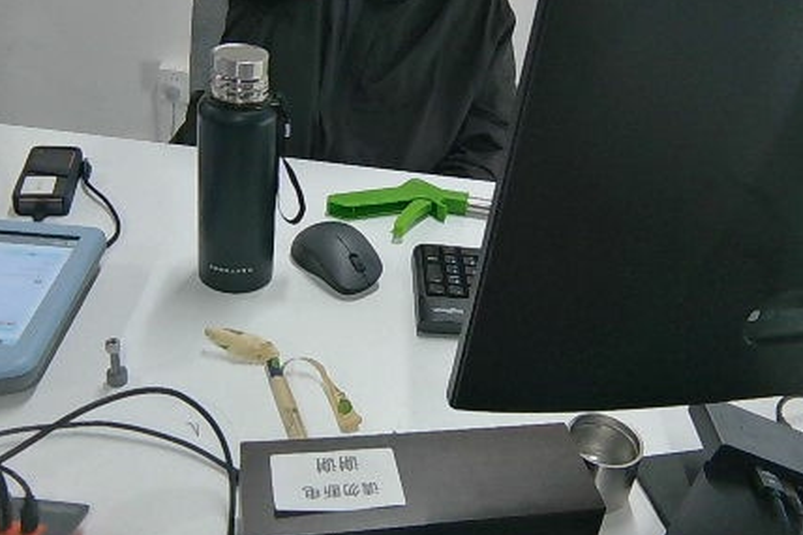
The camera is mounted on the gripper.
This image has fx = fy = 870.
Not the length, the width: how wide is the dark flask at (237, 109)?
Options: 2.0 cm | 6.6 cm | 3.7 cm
6.6 cm
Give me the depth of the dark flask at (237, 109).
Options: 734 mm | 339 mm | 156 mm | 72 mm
734 mm
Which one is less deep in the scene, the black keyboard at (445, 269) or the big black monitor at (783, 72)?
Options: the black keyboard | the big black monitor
the big black monitor
